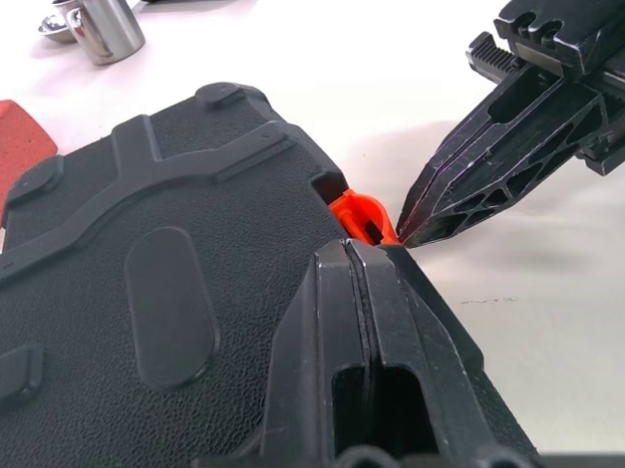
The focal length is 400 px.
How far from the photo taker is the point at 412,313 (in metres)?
0.066

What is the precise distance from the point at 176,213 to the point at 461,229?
10.6 centimetres

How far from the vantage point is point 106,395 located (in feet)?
0.358

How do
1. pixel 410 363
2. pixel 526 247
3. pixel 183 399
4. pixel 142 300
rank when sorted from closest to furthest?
pixel 410 363, pixel 183 399, pixel 142 300, pixel 526 247

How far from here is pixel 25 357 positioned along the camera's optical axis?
12.1cm

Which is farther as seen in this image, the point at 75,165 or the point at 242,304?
the point at 75,165

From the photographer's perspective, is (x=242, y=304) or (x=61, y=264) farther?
(x=61, y=264)

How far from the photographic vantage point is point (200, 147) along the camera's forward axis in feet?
0.549

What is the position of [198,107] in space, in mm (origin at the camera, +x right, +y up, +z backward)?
(-54, 61, -187)

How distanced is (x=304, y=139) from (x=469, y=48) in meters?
0.088

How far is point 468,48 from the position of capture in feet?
0.576

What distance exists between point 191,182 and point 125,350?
68 mm

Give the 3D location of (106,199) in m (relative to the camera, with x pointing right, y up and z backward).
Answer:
(-0.083, 0.014, -0.157)

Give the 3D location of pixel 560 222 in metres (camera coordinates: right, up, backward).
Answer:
(0.105, 0.005, -0.165)

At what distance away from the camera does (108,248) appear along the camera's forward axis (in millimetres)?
147

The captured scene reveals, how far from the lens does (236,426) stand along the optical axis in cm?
9.5

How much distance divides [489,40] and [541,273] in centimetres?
10.2

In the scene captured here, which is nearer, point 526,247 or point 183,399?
point 183,399

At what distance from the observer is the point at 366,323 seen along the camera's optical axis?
0.063 meters

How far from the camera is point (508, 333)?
0.141 meters

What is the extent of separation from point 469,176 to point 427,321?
0.251ft

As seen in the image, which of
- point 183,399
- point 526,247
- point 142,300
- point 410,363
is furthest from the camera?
point 526,247
